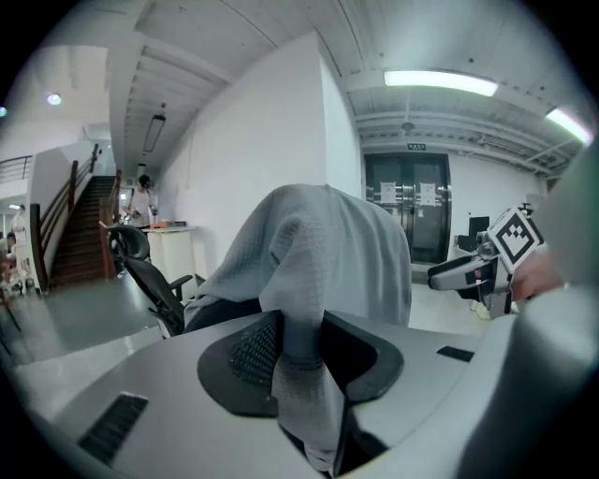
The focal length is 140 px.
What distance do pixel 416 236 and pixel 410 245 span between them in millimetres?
233

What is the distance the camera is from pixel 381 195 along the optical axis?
2750 millimetres

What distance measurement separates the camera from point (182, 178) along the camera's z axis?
5.882 ft

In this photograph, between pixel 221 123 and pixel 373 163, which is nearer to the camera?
pixel 221 123

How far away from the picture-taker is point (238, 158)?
1.030 m

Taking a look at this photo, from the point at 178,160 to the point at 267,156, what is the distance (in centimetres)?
242.6

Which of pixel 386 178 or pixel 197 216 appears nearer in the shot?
pixel 197 216

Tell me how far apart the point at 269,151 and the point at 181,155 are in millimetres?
2274

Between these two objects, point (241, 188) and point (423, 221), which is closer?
point (241, 188)

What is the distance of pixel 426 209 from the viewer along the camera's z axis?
2.317m

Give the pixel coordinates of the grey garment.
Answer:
[323, 254]

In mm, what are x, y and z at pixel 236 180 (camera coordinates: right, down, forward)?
(-512, -511, 1062)

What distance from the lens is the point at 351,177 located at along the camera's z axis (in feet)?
4.158

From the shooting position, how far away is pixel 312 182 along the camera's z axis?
0.737 meters

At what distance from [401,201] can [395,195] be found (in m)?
0.170

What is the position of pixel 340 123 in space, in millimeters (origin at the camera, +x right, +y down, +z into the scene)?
(337, -956, 915)

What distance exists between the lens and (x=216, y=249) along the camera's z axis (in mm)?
1334

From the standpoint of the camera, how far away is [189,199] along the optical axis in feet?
5.388
